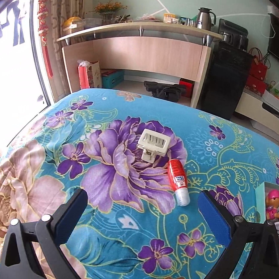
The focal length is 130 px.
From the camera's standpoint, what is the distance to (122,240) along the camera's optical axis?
12.8cm

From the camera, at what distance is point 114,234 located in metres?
0.133

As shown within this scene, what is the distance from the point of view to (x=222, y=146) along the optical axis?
24.3 centimetres

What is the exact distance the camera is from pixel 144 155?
220 mm

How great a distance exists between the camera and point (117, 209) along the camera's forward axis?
0.526 feet

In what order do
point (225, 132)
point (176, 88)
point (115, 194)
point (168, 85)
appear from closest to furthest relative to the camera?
point (115, 194), point (225, 132), point (176, 88), point (168, 85)

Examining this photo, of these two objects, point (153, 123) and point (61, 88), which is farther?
point (61, 88)

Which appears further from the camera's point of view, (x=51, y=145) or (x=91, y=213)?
(x=51, y=145)

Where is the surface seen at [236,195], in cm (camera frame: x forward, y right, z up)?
(17.0, 17.1, -9.5)

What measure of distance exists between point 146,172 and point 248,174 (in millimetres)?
214

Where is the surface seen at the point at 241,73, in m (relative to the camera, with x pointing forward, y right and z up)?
(0.743, 0.832, 0.569)

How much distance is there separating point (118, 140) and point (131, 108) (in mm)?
113

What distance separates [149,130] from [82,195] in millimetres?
165

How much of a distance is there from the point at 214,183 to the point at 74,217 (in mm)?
211

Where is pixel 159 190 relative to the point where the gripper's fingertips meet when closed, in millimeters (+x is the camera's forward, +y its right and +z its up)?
(57, 27, -28)

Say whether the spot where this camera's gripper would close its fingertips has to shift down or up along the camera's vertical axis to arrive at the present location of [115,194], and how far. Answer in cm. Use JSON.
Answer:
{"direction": "down", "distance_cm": 3.2}

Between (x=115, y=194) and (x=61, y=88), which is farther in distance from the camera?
(x=61, y=88)

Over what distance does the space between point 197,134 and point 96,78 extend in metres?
1.241

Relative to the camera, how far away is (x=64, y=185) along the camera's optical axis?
0.178m

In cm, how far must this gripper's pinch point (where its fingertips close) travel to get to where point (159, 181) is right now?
7.6

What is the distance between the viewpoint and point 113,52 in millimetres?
1217

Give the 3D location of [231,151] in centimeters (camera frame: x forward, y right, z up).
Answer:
(23.3, 19.9, -2.2)

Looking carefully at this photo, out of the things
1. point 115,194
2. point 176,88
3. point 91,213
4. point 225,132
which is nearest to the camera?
point 91,213

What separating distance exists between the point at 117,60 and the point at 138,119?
1.315 metres

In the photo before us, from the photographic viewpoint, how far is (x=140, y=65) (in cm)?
124.3

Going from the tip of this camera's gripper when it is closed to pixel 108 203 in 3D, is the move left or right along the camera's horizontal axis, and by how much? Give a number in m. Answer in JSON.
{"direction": "left", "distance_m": 0.046}

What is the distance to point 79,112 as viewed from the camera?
1.046 feet
